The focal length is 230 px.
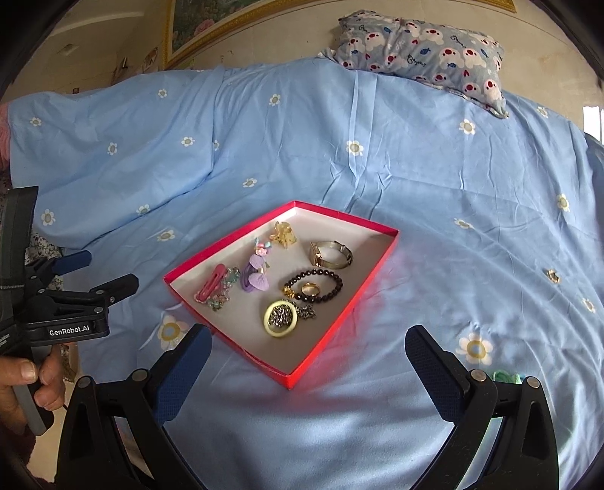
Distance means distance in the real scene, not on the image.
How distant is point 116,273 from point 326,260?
0.413 m

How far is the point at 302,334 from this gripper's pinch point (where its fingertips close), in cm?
10.4

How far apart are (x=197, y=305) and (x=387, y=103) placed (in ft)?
2.122

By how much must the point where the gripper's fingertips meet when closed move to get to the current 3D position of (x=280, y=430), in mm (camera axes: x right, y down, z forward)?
(-20, 89, 6)

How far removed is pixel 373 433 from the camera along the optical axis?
0.128m

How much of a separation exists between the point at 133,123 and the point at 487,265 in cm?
106.9

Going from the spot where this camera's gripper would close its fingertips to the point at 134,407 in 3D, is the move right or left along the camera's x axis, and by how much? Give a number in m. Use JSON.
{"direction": "left", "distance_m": 0.053}

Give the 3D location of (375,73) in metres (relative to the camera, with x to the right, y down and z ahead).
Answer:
(0.202, -0.546, 0.500)

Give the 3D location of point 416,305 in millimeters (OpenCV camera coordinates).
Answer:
(130, 55, 249)

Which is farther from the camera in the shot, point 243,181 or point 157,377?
point 243,181

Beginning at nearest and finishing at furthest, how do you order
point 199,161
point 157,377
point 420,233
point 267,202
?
1. point 157,377
2. point 420,233
3. point 267,202
4. point 199,161

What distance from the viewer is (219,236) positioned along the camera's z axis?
427 mm

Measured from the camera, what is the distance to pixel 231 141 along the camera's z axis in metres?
0.738

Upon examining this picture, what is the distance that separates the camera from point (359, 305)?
10.06 inches

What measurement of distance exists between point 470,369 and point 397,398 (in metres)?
0.085

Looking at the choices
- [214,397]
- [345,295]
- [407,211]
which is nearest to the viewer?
[214,397]

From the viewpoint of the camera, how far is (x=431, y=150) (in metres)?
0.482

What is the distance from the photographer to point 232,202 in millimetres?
576

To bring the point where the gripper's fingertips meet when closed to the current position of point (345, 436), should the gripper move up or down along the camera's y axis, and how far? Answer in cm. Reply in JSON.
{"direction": "down", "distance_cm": 9.0}

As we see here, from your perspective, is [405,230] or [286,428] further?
[405,230]

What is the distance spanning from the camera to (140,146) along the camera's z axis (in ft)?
1.918

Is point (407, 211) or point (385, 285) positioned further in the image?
point (407, 211)

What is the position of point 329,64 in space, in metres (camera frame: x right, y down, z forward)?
(0.071, -0.603, 0.531)

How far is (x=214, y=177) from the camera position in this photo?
0.760 metres

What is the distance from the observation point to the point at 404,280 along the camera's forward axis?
11.38 inches

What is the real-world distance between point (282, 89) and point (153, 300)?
701 millimetres

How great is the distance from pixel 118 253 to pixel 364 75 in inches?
31.78
